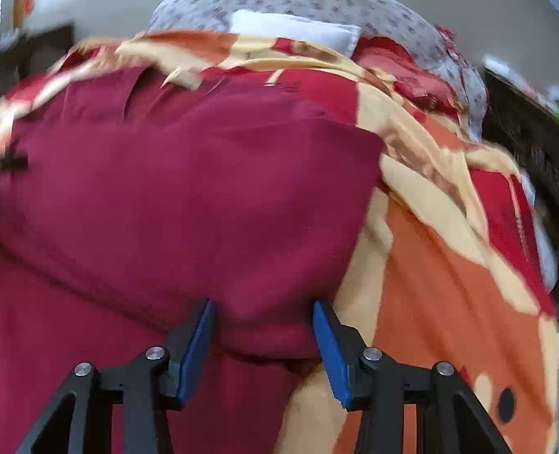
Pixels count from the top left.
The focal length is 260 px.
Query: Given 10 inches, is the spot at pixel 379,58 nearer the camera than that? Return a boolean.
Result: false
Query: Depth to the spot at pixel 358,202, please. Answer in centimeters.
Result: 13.7 centimeters
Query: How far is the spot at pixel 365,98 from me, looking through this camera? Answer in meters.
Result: 0.320 meters
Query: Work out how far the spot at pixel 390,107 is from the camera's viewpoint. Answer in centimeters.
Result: 32.8 centimeters
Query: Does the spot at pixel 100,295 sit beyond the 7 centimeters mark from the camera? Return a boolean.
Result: true
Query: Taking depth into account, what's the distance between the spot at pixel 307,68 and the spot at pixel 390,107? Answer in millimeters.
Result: 154 millimeters
